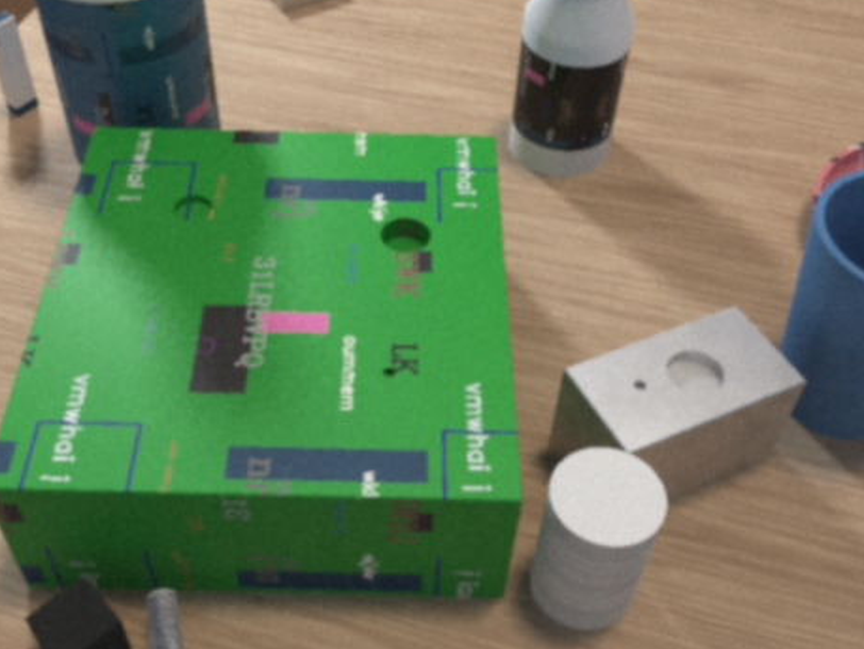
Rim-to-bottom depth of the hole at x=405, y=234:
0.010 m
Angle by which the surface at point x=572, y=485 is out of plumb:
90°
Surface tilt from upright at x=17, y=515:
0°
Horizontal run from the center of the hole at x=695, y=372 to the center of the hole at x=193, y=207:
0.189 m
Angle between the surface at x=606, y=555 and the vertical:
0°
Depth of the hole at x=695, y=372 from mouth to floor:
0.005 m
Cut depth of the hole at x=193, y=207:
0.004 m
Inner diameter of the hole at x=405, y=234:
0.018 m
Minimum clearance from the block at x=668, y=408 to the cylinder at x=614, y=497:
0.005 m
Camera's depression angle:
48°
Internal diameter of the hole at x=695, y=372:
0.020 m
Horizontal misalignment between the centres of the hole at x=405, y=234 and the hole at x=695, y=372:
0.112 m
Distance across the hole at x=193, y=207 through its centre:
0.014 m
